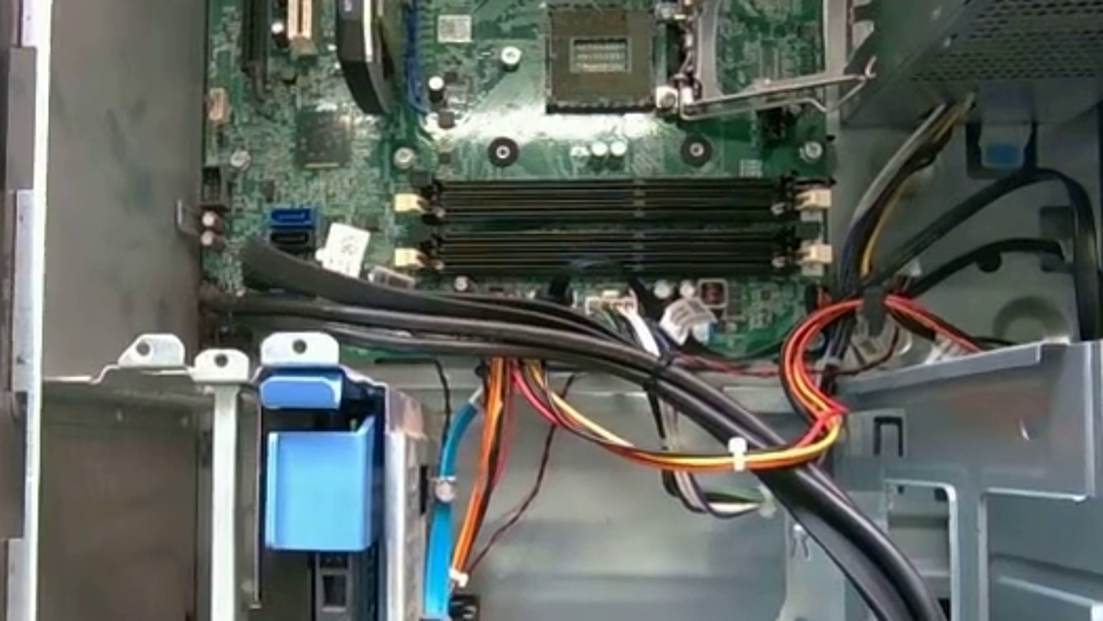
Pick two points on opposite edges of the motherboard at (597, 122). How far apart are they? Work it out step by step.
Actual span ≈ 24.2 cm
Edges: (207, 109), (826, 131)
Apparent span = √((826 - 207)² + (131 - 109)²) = 619 px
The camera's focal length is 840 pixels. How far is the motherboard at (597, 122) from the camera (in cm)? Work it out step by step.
Distance from the camera = focal length × actual span / apparent span = 840 × 24.2 / 619 = 32.8 cm
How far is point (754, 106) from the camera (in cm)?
30.8
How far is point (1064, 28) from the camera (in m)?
0.251
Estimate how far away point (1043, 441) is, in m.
0.190
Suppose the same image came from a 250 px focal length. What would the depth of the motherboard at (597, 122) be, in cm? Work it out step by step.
Distance from the camera = focal length × actual span / apparent span = 250 × 24.2 / 619 = 9.8 cm
